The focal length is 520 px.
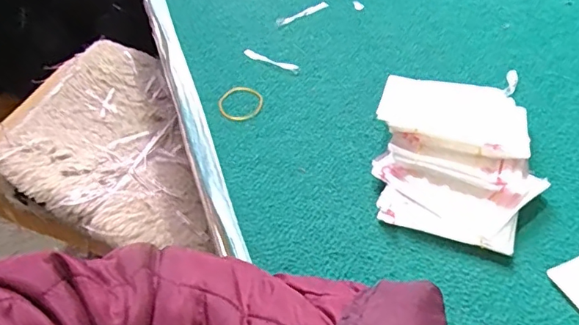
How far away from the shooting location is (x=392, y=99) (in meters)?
0.42

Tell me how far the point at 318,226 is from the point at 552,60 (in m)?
0.29

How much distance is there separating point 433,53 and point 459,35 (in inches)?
1.68

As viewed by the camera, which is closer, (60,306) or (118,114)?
(60,306)

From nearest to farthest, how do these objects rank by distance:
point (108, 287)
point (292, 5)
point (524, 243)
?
point (108, 287) < point (524, 243) < point (292, 5)

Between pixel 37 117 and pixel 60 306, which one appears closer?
pixel 60 306

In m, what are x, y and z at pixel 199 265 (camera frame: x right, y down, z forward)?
(-0.052, 0.061, 0.303)

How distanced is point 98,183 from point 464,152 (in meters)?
0.46

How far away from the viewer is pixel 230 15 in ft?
1.93

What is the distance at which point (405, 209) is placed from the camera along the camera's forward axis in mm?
387

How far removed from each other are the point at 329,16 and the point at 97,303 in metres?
0.42

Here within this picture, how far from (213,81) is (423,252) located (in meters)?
0.27

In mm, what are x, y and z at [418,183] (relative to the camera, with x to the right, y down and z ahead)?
(98, 16, 396)

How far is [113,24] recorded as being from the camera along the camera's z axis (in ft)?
3.60

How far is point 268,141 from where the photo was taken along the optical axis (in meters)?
0.45

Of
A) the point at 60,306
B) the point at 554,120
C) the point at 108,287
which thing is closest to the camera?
the point at 60,306

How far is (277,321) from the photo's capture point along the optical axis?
0.27 m

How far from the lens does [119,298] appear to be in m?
0.27

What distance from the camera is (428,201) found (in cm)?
38.8

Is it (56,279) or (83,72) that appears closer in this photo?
(56,279)

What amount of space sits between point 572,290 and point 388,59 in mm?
273

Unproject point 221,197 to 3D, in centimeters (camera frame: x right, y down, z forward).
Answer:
(-5.4, 2.8, 41.0)

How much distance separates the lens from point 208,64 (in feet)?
1.74
